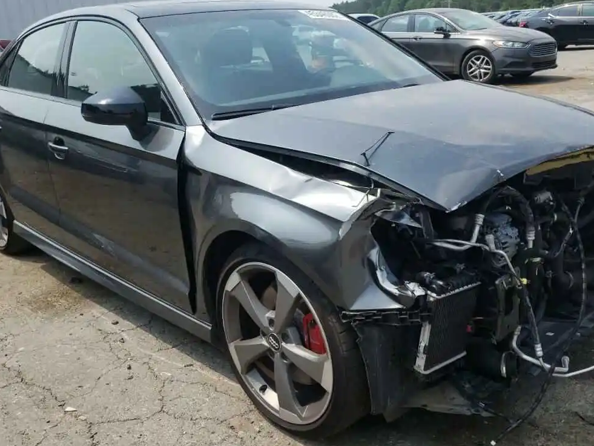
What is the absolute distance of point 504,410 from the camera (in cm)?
265

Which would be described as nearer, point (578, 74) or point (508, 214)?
point (508, 214)

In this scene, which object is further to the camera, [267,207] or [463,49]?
[463,49]

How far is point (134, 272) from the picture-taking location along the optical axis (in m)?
3.34

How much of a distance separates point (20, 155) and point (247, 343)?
2285 millimetres

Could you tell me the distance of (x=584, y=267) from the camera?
2.79m

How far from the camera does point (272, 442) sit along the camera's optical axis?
105 inches

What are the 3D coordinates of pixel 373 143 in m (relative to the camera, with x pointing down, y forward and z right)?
(-0.29, 2.41, 0.28)

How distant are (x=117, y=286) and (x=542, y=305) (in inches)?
85.3

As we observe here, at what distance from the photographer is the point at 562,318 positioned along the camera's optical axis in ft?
9.15

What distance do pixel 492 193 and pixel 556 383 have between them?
1134mm

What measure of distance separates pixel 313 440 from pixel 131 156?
153 centimetres

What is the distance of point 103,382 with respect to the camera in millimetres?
3208

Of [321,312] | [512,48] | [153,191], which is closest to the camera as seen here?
[321,312]

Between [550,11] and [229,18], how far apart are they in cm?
1895

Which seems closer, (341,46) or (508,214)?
(508,214)

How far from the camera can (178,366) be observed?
3288mm

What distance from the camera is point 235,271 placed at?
2686 mm

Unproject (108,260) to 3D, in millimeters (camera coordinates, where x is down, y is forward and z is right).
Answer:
(205, 3566, -1025)

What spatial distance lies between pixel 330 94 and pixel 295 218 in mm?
1034

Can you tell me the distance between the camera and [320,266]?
2258 millimetres

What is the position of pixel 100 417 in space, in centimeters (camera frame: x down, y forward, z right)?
(86, 293, -87)

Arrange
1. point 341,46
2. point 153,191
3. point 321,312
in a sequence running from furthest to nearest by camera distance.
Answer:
1. point 341,46
2. point 153,191
3. point 321,312
